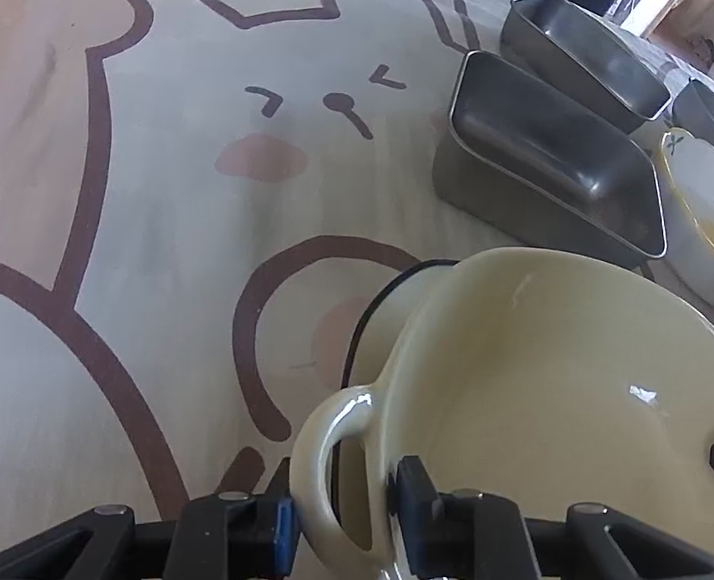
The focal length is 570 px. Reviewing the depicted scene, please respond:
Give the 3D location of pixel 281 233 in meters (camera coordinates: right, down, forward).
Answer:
(-0.033, -0.025, 0.247)

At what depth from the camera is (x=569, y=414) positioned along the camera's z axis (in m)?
0.199

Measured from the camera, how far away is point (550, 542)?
0.291 ft

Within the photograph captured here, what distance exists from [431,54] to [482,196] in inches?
6.09

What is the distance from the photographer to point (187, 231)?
23.1 centimetres

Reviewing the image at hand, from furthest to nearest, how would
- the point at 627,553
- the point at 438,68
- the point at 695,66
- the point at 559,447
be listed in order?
the point at 695,66, the point at 438,68, the point at 559,447, the point at 627,553

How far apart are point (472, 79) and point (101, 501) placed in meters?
0.288

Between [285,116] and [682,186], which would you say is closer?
[285,116]

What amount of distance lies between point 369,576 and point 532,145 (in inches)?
11.54

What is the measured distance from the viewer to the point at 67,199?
219 mm

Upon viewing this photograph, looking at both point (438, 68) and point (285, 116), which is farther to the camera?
point (438, 68)

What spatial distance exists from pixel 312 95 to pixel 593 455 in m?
0.233

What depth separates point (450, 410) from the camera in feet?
0.607

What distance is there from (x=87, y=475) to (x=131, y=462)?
16 millimetres

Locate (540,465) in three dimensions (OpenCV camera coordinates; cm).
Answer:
(6.6, 6.2, 18.9)

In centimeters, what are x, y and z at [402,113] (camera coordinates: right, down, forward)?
(2.7, -10.4, 32.2)

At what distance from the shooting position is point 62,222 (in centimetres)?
21.3

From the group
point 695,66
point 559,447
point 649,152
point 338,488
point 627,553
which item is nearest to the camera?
point 627,553

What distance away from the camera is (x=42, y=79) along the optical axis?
248 mm

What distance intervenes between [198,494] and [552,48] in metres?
0.361

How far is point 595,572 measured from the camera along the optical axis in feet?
0.234

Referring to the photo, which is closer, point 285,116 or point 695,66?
point 285,116

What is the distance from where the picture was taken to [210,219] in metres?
0.238
